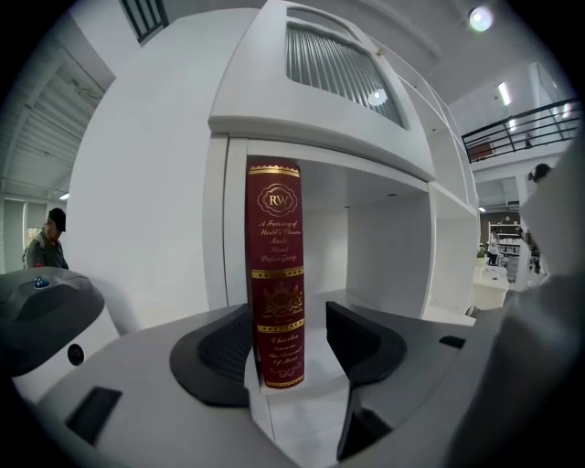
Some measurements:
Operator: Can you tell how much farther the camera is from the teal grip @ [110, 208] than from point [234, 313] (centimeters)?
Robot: No teal grip visible
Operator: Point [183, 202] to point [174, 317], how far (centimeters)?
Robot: 34.9 cm
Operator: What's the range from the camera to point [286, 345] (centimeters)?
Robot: 10.1 cm
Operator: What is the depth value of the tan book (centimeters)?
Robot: Not in frame
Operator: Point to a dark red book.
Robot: [277, 264]
